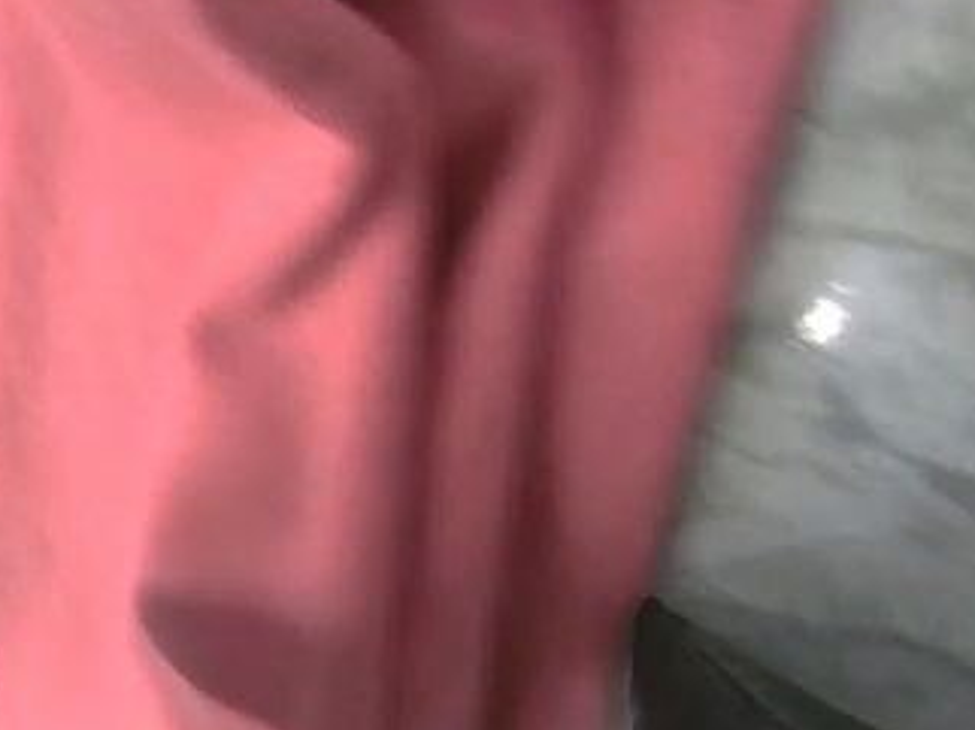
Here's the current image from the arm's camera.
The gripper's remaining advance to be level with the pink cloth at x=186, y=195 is 3.0 cm.
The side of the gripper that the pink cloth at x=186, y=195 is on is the left.
